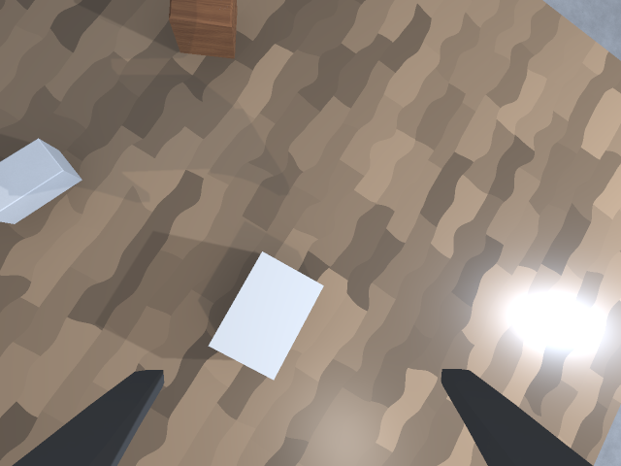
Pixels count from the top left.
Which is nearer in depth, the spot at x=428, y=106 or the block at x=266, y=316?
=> The block at x=266, y=316 is closest.
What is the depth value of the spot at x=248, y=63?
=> About 0.255 m from the camera.
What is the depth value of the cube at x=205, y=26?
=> Estimated at 0.219 m.
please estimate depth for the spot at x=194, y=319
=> 0.234 m.
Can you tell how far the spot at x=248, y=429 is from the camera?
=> It's about 0.233 m away.
